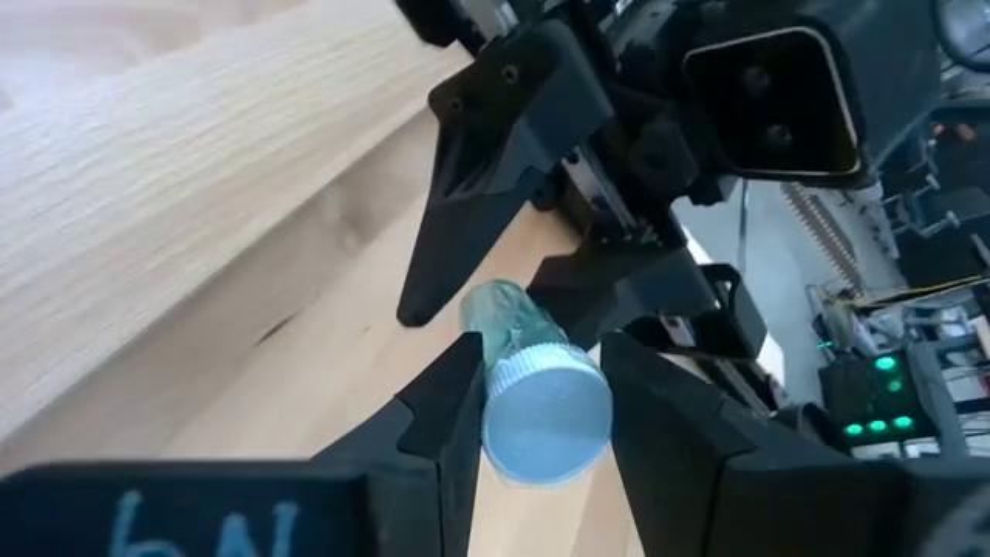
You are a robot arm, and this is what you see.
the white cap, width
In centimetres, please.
2.4 cm.
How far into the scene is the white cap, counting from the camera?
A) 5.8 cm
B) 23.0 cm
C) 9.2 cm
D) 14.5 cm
C) 9.2 cm
